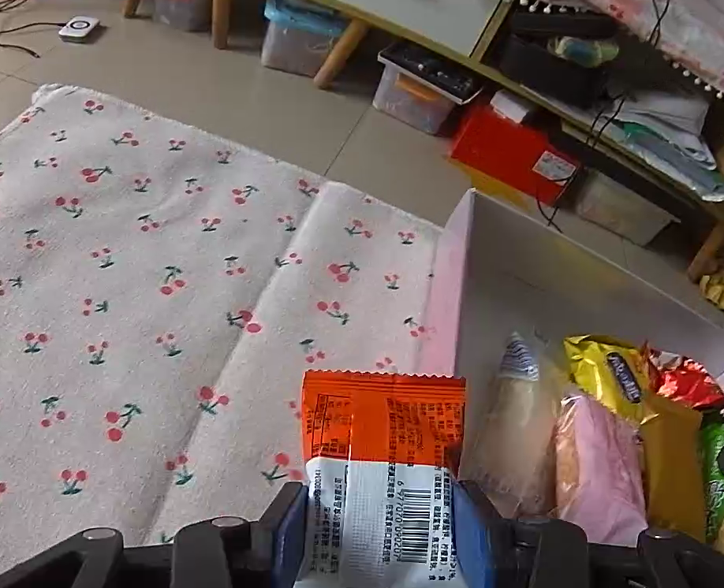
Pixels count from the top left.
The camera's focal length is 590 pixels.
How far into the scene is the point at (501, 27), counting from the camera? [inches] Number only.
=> 36.1
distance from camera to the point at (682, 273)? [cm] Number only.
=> 115.8
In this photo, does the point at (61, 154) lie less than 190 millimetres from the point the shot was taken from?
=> no
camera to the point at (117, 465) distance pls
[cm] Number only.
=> 20.9
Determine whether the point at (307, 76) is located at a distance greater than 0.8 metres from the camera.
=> yes
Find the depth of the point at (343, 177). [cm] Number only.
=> 94.1
